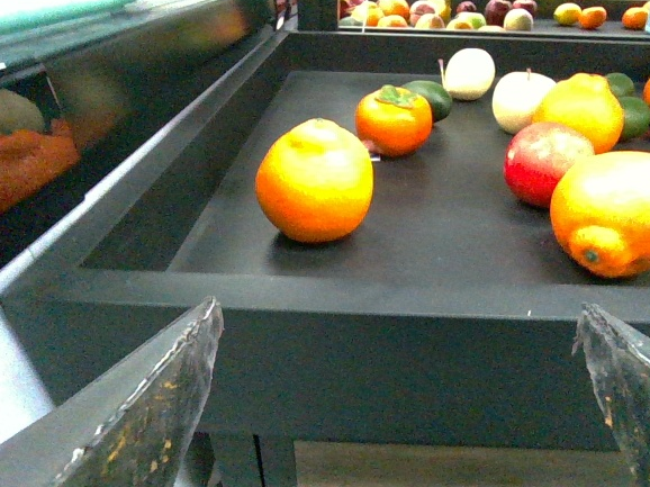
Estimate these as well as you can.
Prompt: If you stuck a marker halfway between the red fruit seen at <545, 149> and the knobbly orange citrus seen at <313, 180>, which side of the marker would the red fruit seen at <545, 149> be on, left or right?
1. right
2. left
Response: 1

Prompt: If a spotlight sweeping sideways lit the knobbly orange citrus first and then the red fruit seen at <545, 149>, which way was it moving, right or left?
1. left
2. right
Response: 2

